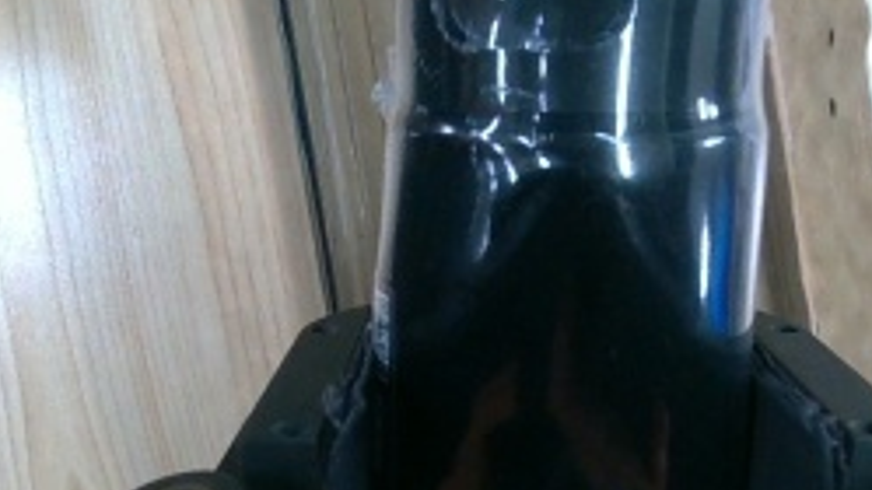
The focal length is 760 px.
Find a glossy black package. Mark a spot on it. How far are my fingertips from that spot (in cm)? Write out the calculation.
Where the fingertips would meet: pixel (542, 365), depth ≈ 11.2 cm
Glossy black package: pixel (562, 327), depth ≈ 7.8 cm
Ahead = object depth - fingertip depth = 7.8 - 11.2 = -3.4 cm
Right of the fingertips ≈ -0.1 cm
Down from the fingertips ≈ -0.6 cm
Total distance = √(ahead² + right² + down²) = √((-3.4)² + (-0.1)² + (-0.6)²) = 3.5 cm
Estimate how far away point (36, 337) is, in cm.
24.0
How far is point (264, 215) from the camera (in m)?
0.244
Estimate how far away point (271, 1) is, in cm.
24.2
